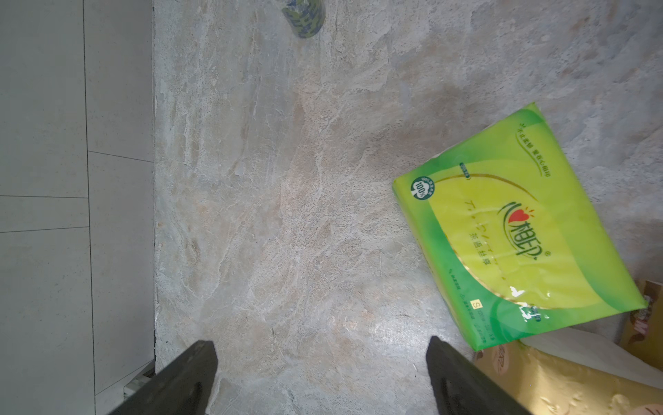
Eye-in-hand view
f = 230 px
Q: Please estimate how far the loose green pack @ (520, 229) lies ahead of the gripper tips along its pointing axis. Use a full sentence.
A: Along where the gripper points, the separation between its tips and the loose green pack @ (520, 229) is 64 mm.
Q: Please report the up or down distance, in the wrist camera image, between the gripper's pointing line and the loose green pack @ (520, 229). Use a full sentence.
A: Viewed through the wrist-mounted camera, the loose green pack @ (520, 229) is displaced vertically from the gripper's boresight by 16 mm up.
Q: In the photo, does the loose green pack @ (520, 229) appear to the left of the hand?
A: Nope
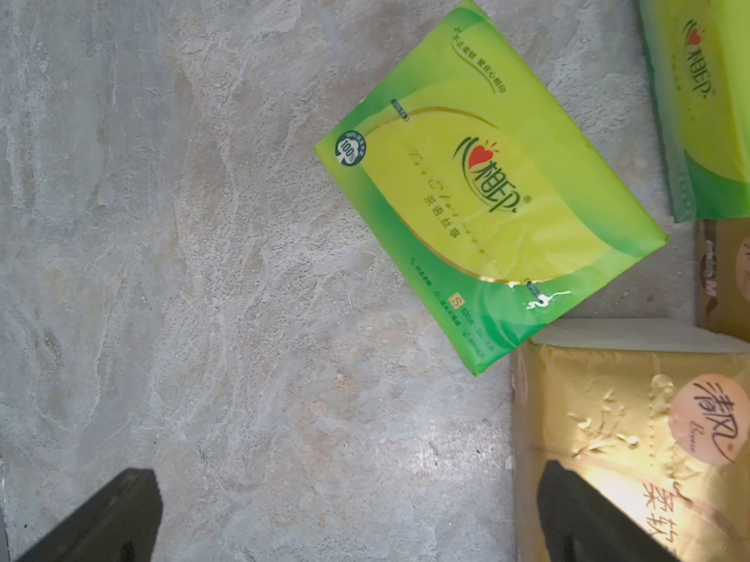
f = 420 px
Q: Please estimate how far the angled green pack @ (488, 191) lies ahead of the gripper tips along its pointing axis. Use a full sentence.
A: Along where the gripper points, the separation between its tips and the angled green pack @ (488, 191) is 106 mm.
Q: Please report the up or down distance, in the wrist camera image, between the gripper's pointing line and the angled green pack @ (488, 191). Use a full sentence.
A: Viewed through the wrist-mounted camera, the angled green pack @ (488, 191) is displaced vertically from the gripper's boresight by 27 mm up.
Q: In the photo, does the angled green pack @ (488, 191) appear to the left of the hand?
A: Nope
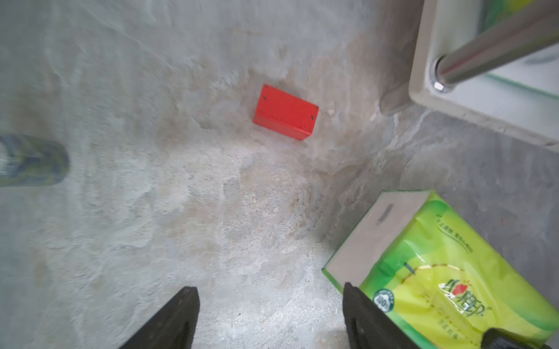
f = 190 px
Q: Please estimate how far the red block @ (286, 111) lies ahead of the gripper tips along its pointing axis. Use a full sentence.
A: Along where the gripper points, the separation between its tips and the red block @ (286, 111) is 127 mm.
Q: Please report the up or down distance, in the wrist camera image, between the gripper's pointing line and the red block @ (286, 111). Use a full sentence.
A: Viewed through the wrist-mounted camera, the red block @ (286, 111) is displaced vertically from the gripper's boresight by 61 mm up.
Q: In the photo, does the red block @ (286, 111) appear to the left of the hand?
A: Nope
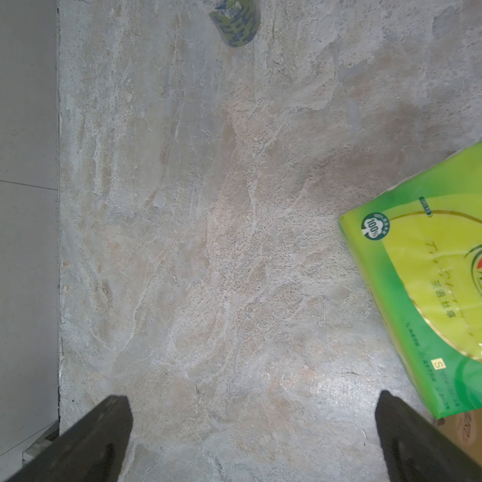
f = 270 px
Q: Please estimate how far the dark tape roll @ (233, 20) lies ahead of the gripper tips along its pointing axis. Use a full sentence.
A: Along where the gripper points, the separation between its tips and the dark tape roll @ (233, 20) is 212 mm.
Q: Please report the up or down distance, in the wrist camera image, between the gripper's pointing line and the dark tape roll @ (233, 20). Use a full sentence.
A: Viewed through the wrist-mounted camera, the dark tape roll @ (233, 20) is displaced vertically from the gripper's boresight by 146 mm up.
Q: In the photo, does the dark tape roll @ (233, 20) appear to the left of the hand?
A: Yep
